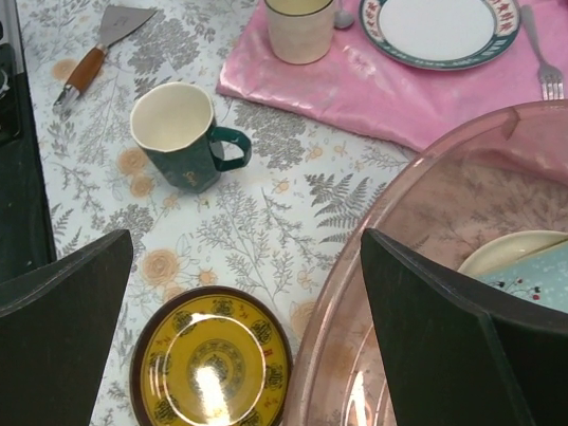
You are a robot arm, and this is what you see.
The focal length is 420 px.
(1) If the gripper pushed the dark mug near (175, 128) sideways away from itself, which way would the dark mug slide, left or right, from the camera's view?
1: right
2: left
Solution: 2: left
(2) To tow the dark mug toward the nearer side edge of the picture, do you pull it right?
1: no
2: yes
Solution: 1: no
